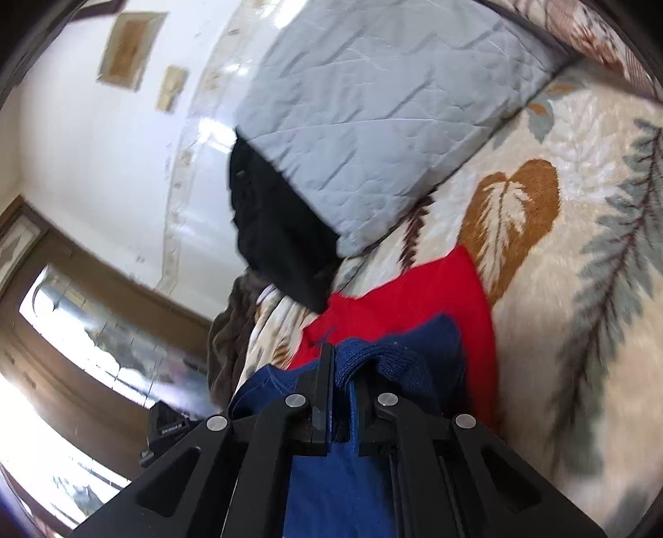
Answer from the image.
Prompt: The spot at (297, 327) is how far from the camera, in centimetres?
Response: Approximately 52.3 centimetres

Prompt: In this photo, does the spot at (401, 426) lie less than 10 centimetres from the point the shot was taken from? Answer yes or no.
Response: Yes

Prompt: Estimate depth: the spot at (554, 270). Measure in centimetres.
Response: Approximately 11.7 centimetres

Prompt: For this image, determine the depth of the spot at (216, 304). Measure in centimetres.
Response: Approximately 132.4 centimetres

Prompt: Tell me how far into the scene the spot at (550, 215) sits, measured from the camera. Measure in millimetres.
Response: Approximately 130 millimetres

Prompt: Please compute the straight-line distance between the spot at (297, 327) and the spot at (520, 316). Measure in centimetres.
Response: Approximately 44.5 centimetres

